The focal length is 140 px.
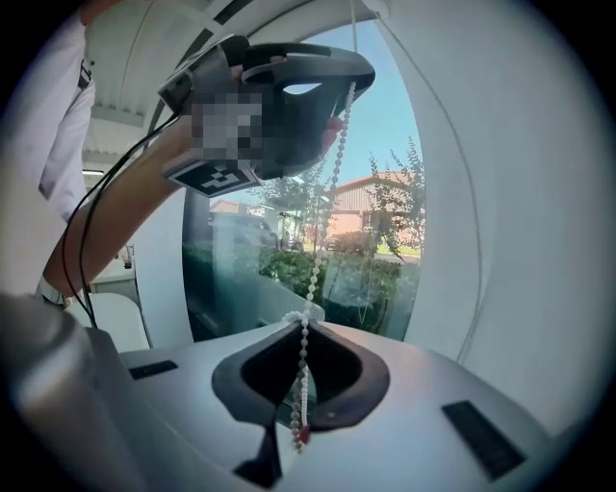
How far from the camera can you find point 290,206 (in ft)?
2.10

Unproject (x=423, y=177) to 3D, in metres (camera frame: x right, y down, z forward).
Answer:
(0.347, -0.210, 0.344)

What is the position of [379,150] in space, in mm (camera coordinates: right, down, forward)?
(247, -335, 419)

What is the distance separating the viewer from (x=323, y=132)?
0.10 m

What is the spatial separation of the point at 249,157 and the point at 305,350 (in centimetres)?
14.3

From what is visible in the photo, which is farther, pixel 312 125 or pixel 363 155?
pixel 363 155

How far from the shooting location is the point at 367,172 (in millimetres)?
453

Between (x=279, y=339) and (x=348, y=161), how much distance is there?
57.0cm

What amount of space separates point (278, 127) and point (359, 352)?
150 mm

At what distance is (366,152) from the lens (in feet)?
1.45

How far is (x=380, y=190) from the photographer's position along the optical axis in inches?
17.34

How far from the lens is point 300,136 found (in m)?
0.10

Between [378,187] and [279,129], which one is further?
[378,187]

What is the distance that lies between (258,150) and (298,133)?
1.39 inches

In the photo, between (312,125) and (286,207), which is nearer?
(312,125)

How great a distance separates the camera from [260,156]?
0.09 metres

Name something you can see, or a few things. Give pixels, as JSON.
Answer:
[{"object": "red bead", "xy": [305, 435]}]

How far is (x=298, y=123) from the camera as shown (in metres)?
0.09
